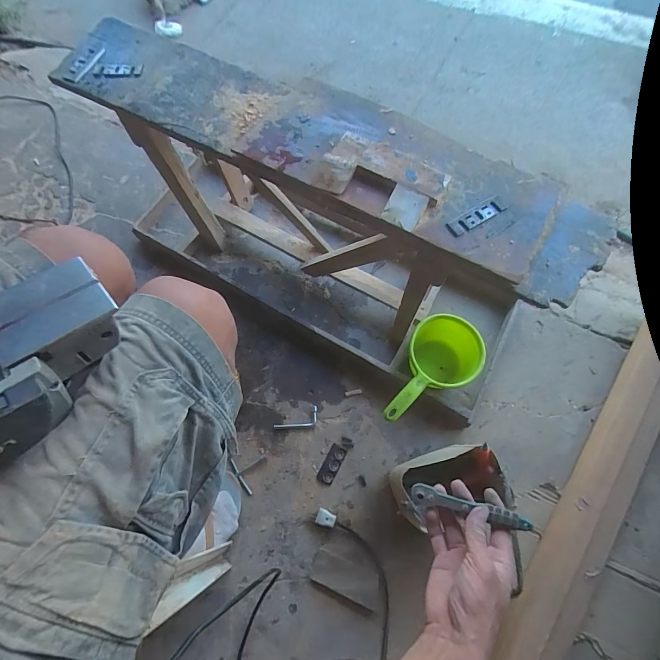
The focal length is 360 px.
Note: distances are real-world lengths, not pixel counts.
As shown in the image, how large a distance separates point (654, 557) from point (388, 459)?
0.52m

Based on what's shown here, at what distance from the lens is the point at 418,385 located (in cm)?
71.1

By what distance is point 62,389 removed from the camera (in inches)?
12.35

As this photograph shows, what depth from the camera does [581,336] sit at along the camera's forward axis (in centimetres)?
85.4

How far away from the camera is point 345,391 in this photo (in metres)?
0.82

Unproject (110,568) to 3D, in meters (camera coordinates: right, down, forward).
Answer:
(-0.189, 0.206, 0.311)

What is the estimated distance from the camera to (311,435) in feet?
2.59

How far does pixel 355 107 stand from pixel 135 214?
74.6cm

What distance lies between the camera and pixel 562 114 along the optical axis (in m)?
1.33

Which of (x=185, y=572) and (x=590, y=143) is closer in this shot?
(x=185, y=572)

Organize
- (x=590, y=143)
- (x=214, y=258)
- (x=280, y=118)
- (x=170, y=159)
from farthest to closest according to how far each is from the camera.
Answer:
1. (x=590, y=143)
2. (x=214, y=258)
3. (x=170, y=159)
4. (x=280, y=118)

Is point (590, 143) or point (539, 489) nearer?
point (539, 489)

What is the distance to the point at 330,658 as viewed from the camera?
2.116ft

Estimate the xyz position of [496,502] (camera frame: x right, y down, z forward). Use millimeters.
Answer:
(207, 214, 447)

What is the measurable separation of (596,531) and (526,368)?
0.33m

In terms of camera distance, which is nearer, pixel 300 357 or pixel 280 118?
pixel 280 118

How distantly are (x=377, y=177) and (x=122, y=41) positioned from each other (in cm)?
52.5

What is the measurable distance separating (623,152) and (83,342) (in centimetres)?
163.2

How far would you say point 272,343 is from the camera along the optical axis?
863 mm

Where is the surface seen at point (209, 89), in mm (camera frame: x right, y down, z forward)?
(-193, -387, 580)

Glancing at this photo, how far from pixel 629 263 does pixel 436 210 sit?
918 mm

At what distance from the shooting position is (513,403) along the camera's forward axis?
2.629 feet

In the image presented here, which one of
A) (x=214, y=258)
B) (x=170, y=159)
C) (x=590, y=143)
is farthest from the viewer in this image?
(x=590, y=143)
